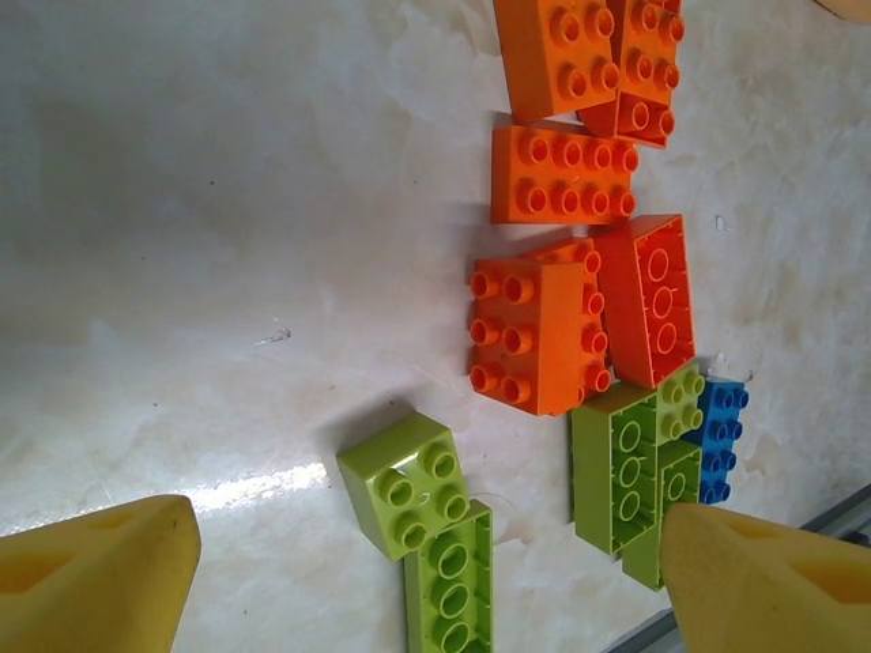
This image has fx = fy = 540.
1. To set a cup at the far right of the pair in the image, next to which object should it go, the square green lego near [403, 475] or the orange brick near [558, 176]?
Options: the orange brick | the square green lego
the orange brick
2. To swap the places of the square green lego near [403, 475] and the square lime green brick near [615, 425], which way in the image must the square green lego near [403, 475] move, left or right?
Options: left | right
right
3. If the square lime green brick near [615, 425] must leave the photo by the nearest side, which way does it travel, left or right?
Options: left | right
right
